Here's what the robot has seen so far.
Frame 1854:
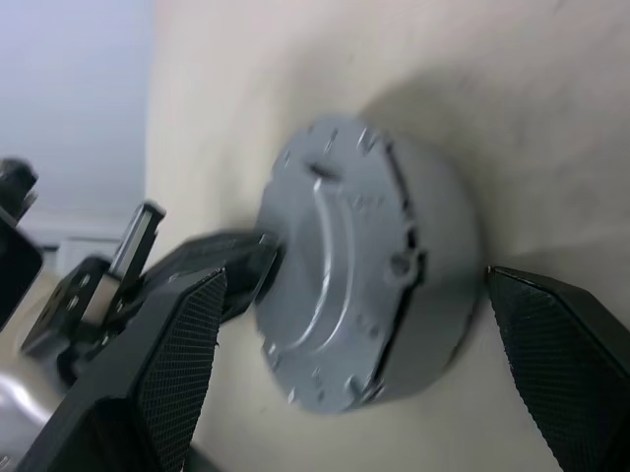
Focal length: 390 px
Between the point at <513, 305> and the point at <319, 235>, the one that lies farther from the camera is the point at <319, 235>.
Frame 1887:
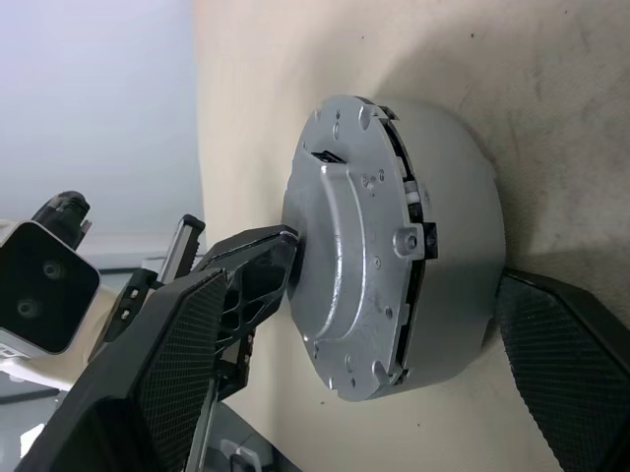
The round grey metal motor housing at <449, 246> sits 82 mm from the camera.
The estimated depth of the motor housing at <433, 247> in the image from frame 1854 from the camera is 88 mm.
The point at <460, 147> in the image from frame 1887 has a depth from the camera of 92 mm.
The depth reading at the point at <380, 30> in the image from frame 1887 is 143 mm.
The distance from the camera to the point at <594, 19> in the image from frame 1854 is 85 mm.
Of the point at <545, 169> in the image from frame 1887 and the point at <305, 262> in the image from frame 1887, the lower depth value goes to the point at <545, 169> in the image from frame 1887.
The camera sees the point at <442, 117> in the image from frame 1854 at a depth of 117 mm.
